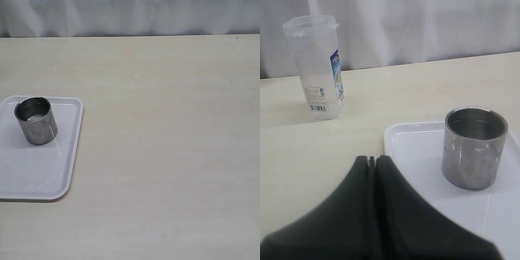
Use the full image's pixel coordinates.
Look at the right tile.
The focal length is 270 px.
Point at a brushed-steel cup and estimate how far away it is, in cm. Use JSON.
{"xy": [474, 147], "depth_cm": 30.4}
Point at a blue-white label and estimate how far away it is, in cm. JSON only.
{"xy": [336, 72], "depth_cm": 46.5}
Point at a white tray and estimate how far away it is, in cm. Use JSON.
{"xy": [510, 216], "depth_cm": 30.5}
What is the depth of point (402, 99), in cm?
54.3
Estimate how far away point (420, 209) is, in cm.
7.5
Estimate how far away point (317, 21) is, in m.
0.459
